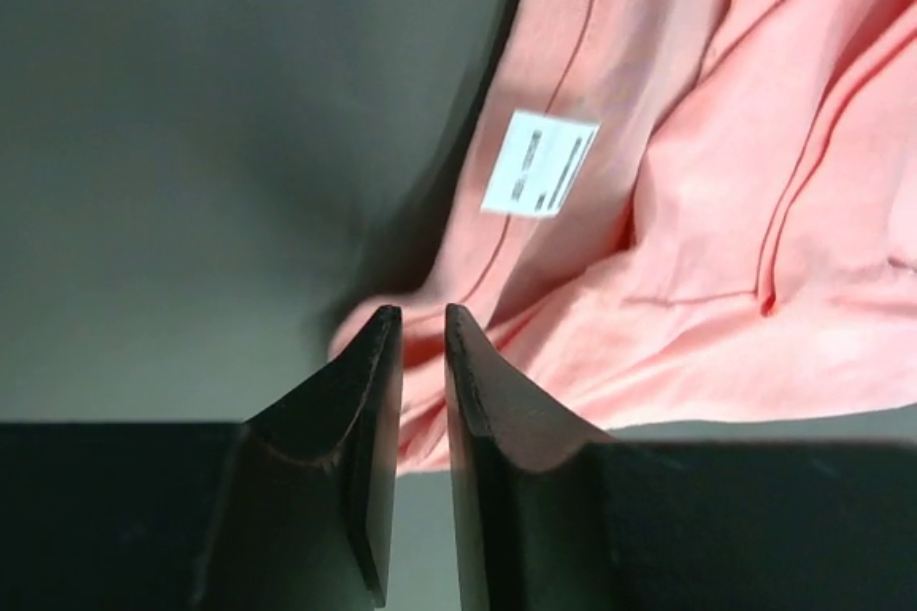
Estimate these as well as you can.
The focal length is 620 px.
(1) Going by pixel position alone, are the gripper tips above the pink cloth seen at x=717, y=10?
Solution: No.
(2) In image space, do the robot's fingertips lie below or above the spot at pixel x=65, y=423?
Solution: Above.
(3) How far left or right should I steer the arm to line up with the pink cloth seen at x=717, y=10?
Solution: 7.6 centimeters right.
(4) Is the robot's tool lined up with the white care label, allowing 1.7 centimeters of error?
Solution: No.
